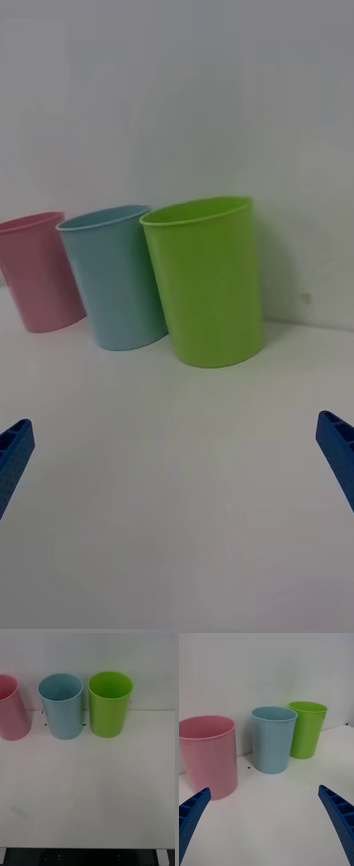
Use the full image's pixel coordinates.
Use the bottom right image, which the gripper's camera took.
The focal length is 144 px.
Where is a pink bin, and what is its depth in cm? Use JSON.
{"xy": [210, 756], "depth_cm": 36.2}
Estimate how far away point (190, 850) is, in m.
0.328
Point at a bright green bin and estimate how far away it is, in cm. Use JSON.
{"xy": [307, 730], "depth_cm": 58.0}
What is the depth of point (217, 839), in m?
0.350
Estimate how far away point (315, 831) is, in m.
0.370
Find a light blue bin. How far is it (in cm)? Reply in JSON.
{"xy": [272, 740], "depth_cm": 48.4}
